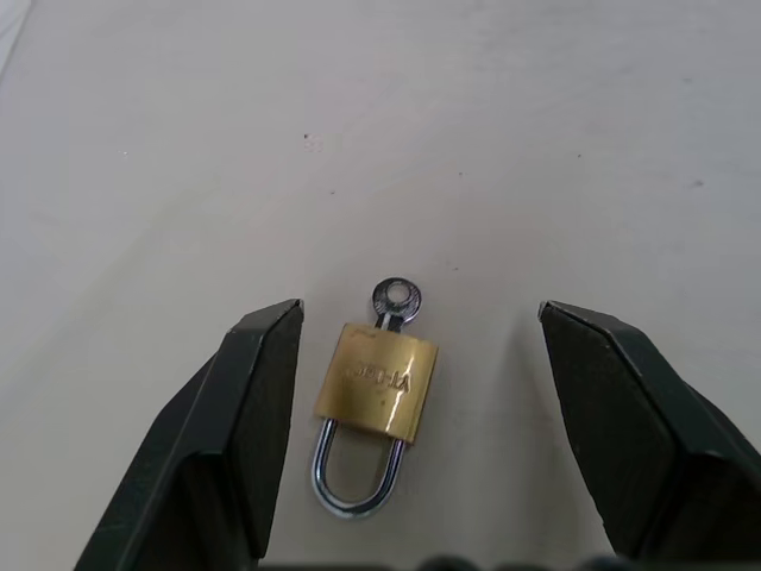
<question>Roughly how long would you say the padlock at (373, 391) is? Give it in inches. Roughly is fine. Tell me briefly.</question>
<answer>The longest measurement of the padlock at (373, 391) is around 2 inches.</answer>
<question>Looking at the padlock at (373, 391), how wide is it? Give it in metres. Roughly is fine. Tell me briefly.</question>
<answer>The real width of the padlock at (373, 391) is roughly 0.02 metres.</answer>
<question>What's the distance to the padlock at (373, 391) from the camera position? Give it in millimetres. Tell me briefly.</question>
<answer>Looking through the camera, the padlock at (373, 391) is about 97 millimetres away.</answer>
